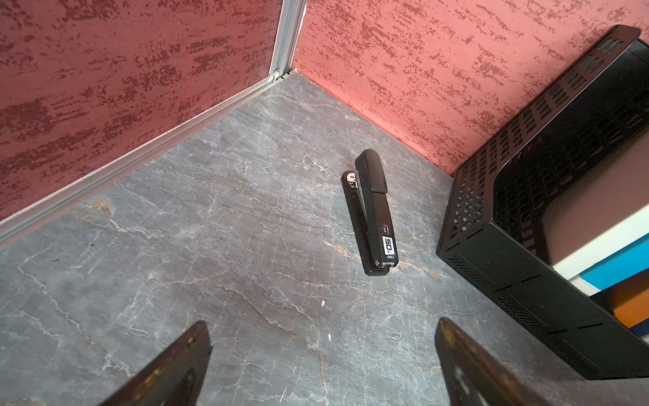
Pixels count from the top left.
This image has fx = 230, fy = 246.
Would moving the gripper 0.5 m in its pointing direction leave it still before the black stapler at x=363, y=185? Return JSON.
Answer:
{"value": false}
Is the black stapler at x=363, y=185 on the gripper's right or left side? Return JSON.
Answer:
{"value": "right"}
